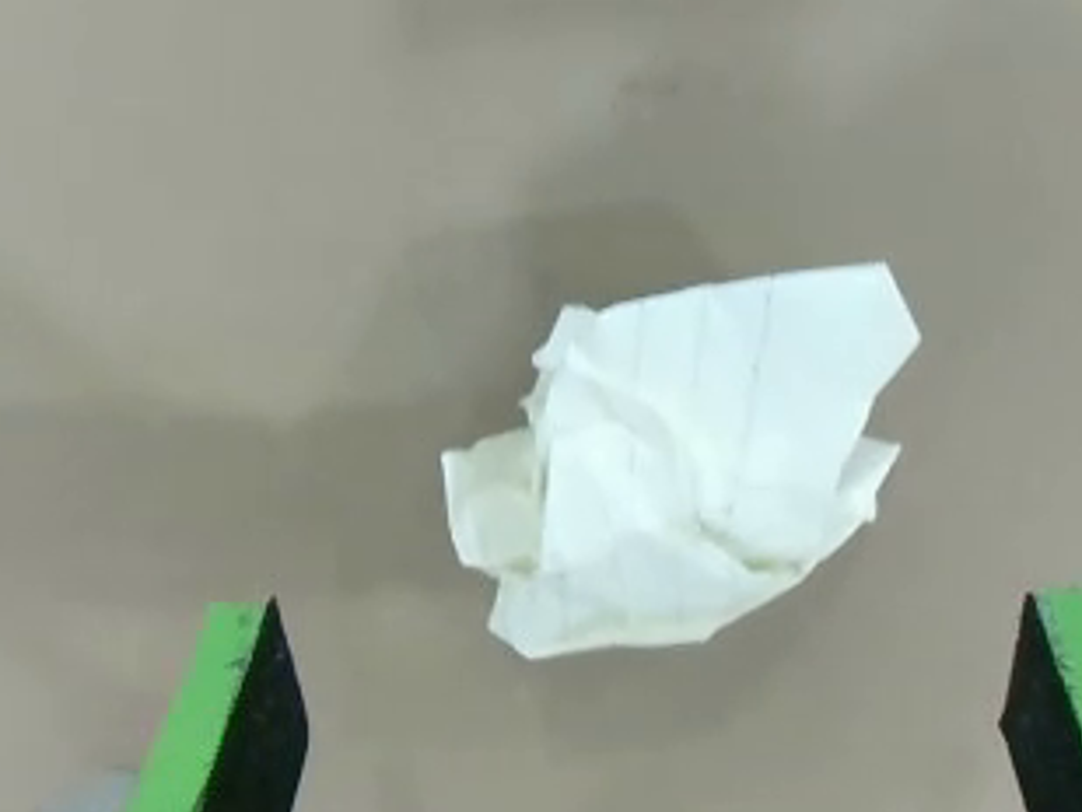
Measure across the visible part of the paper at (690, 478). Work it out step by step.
Actual span ≈ 4.4 cm
Endpoints: (663, 295), (713, 631)
Apparent span = sqrt((713 - 663)^2 + (631 - 295)^2) = 340 px
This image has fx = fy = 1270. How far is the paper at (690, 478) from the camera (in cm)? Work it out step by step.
Distance from the camera = focal length * actual span / apparent span = 1270 * 4.4 / 340 = 16.4 cm
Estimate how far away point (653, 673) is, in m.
0.196
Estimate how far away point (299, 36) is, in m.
0.176
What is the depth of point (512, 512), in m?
0.163
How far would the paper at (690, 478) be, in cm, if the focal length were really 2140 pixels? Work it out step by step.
Distance from the camera = focal length * actual span / apparent span = 2140 * 4.4 / 340 = 27.7 cm
